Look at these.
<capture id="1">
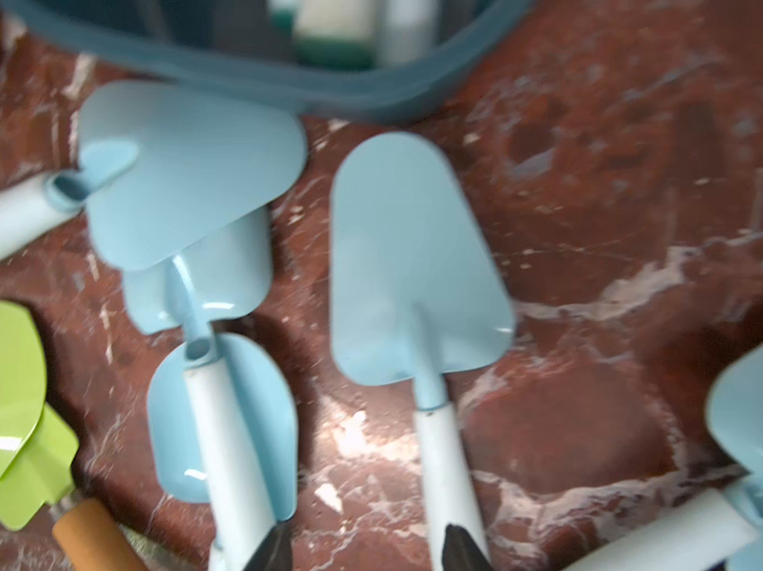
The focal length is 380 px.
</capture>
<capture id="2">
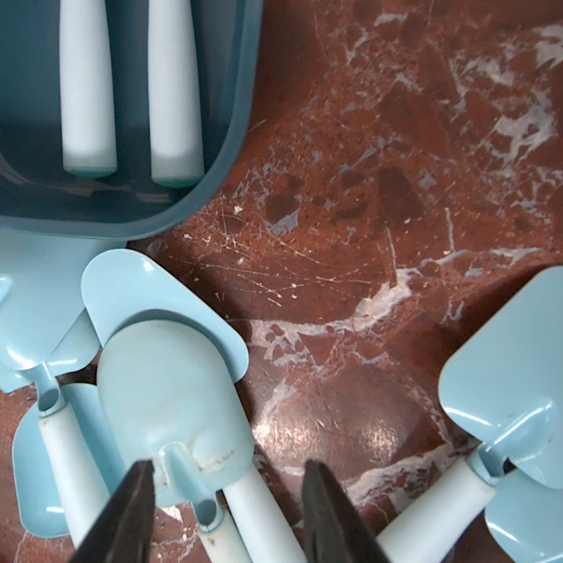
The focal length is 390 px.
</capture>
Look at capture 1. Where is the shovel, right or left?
left
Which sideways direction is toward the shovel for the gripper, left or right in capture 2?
right
